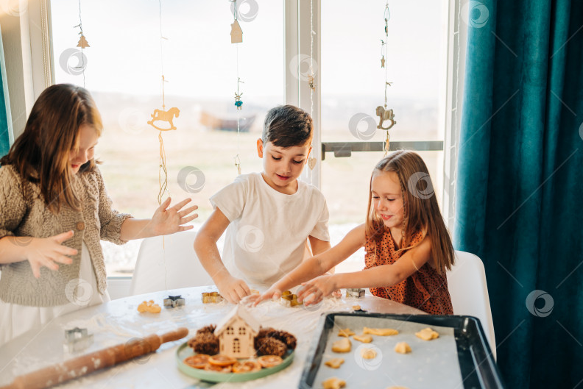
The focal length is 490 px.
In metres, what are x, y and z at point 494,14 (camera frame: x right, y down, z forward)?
(0.79, -0.70, 1.89)

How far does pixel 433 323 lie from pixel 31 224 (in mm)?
1055

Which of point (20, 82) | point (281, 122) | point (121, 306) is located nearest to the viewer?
point (121, 306)

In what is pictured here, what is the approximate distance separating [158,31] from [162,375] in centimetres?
156

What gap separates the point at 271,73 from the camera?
214cm

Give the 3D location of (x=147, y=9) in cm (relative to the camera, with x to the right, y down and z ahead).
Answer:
(-60, -78, 204)

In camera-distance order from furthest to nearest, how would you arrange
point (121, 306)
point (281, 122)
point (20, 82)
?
point (20, 82) > point (281, 122) > point (121, 306)

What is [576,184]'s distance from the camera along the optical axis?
1977 millimetres

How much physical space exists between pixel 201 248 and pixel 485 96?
1.25 m

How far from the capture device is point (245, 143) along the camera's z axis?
2170 millimetres

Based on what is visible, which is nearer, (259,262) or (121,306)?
(121,306)

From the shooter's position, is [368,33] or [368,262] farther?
[368,33]

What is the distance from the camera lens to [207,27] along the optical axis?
2072 mm

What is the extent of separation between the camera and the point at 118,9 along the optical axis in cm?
205

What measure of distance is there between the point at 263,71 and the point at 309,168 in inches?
18.5

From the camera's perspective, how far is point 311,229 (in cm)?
184

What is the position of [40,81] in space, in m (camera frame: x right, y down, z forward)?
(-1.05, -0.48, 2.05)

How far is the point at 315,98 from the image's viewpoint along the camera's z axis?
215cm

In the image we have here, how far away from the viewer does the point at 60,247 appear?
1093mm

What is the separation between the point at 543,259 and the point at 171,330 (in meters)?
1.61

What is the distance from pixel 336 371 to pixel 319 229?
0.99m

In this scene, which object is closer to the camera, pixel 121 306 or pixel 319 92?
pixel 121 306

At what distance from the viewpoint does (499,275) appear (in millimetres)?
2054
